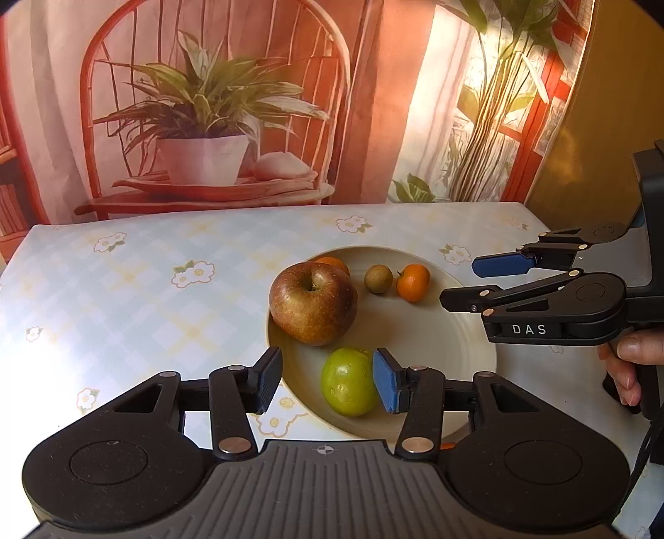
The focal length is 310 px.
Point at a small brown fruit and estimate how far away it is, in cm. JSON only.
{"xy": [378, 279], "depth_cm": 28.6}
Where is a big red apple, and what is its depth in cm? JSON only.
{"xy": [313, 309], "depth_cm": 21.2}
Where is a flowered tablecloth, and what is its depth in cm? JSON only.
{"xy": [145, 299], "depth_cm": 26.3}
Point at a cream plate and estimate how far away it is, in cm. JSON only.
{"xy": [419, 336], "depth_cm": 26.7}
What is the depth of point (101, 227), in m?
0.34
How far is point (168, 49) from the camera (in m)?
0.28
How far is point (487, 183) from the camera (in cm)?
57.9
